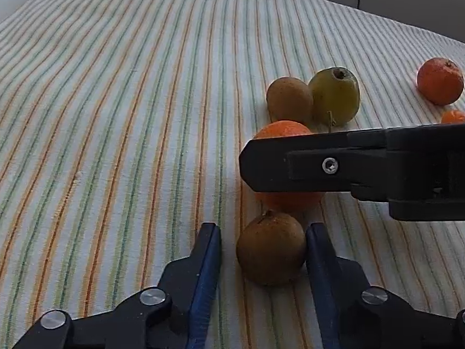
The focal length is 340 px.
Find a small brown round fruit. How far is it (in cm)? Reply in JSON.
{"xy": [271, 246], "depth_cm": 11.0}
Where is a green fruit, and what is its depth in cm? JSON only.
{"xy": [335, 95], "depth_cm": 18.5}
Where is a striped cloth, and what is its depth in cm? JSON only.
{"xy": [68, 161], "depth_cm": 13.2}
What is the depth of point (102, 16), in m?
0.229
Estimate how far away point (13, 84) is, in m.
0.157
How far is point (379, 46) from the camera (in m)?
0.293
